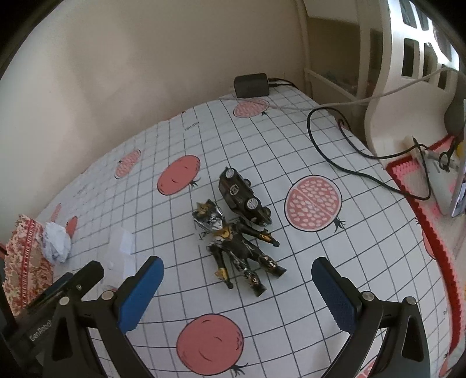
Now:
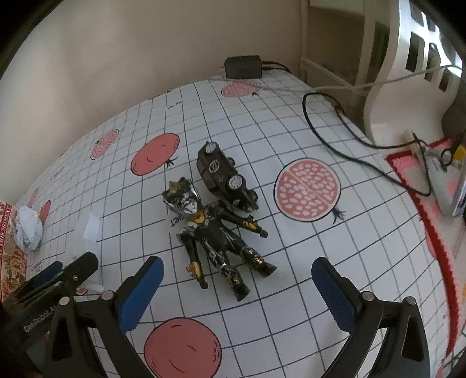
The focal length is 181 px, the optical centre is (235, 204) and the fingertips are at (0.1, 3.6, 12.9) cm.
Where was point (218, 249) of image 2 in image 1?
[240, 257]
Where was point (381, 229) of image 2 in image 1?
[378, 234]
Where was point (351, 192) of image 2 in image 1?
[351, 203]
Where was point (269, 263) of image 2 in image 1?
[281, 267]
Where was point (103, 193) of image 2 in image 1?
[133, 211]
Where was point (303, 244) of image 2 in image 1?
[309, 250]
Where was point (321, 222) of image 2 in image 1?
[324, 231]
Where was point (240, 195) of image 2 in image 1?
[256, 213]
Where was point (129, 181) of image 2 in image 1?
[157, 200]
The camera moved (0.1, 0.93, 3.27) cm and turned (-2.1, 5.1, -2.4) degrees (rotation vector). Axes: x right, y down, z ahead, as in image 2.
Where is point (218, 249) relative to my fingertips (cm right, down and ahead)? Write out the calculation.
Match in image 1: (240, 257)
Lens distortion: small
Corrected for the turn = (240, 257) rotated by (2.1, -5.1, 2.4) degrees = (222, 250)
Disparity in x = 222 - 218 = 4 px, too small to triangulate
Depth by eye ~ 11.3 cm
Right of the camera = (x - centre x) * depth / focal length = (218 - 235) * 11.3 / 181 = -1.1 cm
Down from the camera = (y - centre y) * depth / focal length = (249 - 204) * 11.3 / 181 = 2.8 cm
Offset = (right, down, depth) - fingertips = (-1.1, 2.8, 11.3) - (0.1, 3.6, 12.9) = (-1.2, -0.8, -1.6) cm
Is that point where the fingertips would close? maybe
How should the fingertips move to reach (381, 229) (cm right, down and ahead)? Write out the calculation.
Match in image 1: (378, 234)
Lens distortion: noticeable, but triangulation still works here
Corrected for the turn = (378, 234) rotated by (2.1, -5.1, 2.4) degrees = (352, 231)
Disparity in x = 352 - 381 = -29 px
Pixels from centre = 352 - 235 = 117 px
Depth = (focal length * move right - pixels from centre * move ahead) / disparity = (181 * 0.1 - 117 * 3.27) / (-29) = (18.1 - 382.59) / (-29) = -364.49 / (-29) = 12.6 cm
Right of the camera ~ 13.6 cm
Down from the camera ~ 2.3 cm
Offset = (right, down, depth) - fingertips = (13.6, 2.3, 12.6) - (0.1, 3.6, 12.9) = (13.5, -1.3, -0.3) cm
Is that point where the fingertips would close? no
